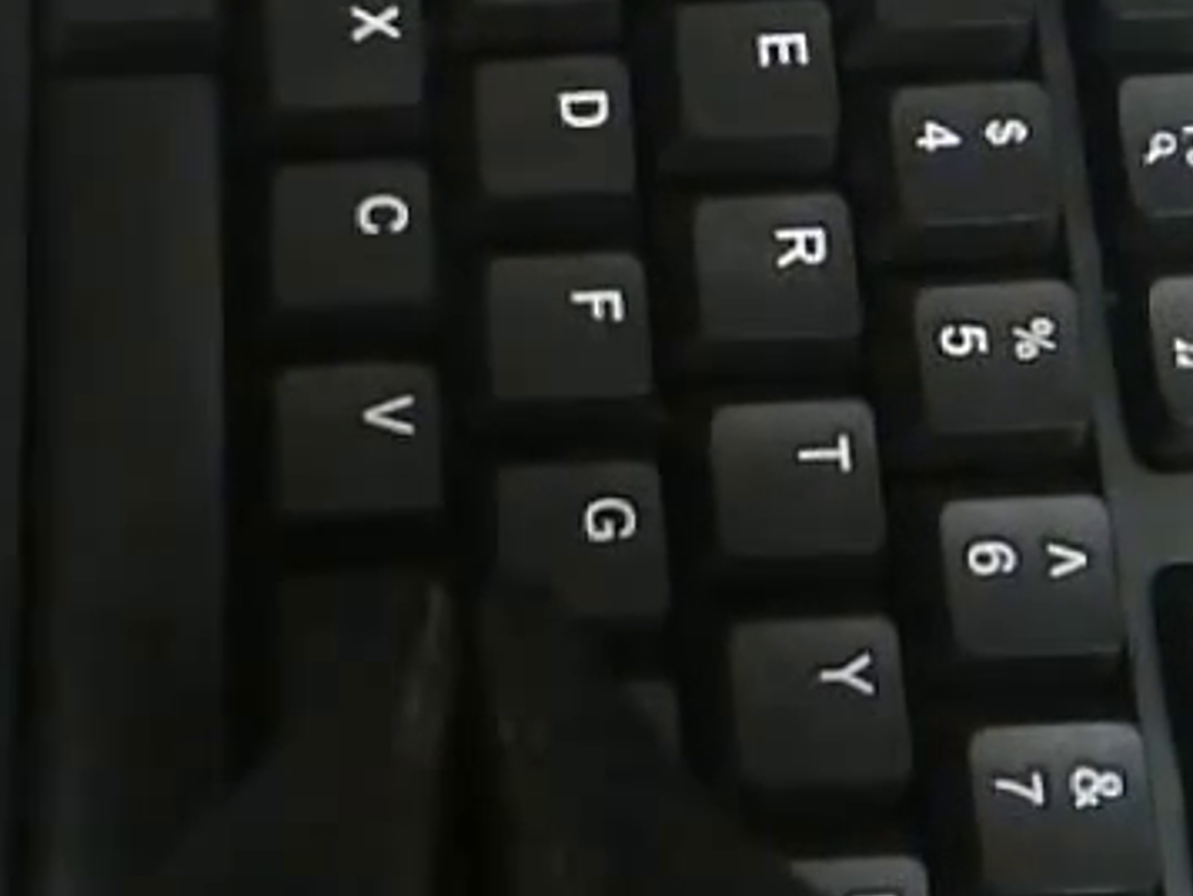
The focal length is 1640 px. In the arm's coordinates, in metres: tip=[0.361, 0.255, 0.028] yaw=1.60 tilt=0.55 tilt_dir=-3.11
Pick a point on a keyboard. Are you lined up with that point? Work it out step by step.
Keyboard: pixel (663, 108)
Going straight down, the gripper lands at: (457, 773)
Gap right in the image ~ 0.018 m
Gap up in the image ~ 0.059 m
Image right, in the arm's axes = (cos(yaw), sin(yaw)) = (cos(1.60), sin(1.60)) = (-0.029, 1.000)
Image up, in the arm's axes = (-sin(yaw), cos(yaw)) = (-1.000, -0.029)
Move = gap right * image right + gap up * image up = 0.018 * (-0.029, 1.000) + 0.059 * (-1.000, -0.029) = (-0.060, 0.016) m
Goal = tip + move = (0.361, 0.255) + (-0.060, 0.016) = (0.301, 0.271) m
Distance to move = sqrt((-0.060)**2 + 0.016**2) = 0.062 m
Lined up (within 0.02 m)? 0.062 >= 0.02, so no
